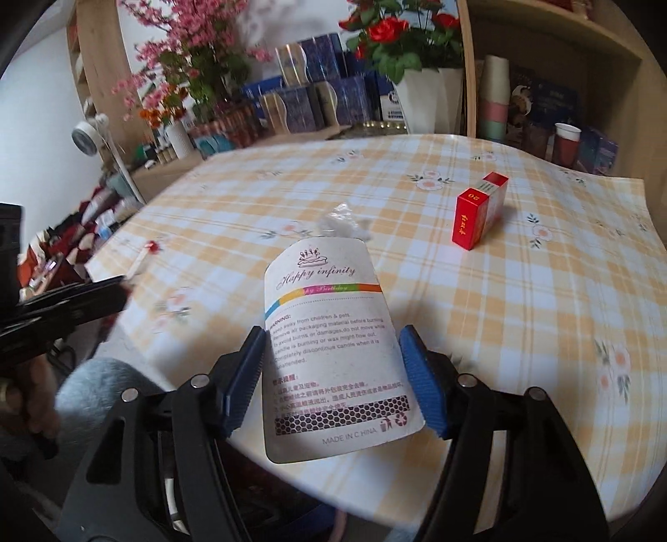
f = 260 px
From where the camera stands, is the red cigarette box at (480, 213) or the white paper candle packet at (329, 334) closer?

white paper candle packet

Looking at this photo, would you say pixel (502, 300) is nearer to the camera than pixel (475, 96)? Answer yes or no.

Yes

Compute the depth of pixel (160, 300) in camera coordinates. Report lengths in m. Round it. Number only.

0.28

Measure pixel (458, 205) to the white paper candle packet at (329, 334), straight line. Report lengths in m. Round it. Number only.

0.19

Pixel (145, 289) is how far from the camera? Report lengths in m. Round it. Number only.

0.30

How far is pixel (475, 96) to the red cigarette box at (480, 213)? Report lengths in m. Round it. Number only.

0.34

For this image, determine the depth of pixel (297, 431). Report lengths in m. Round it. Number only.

0.08

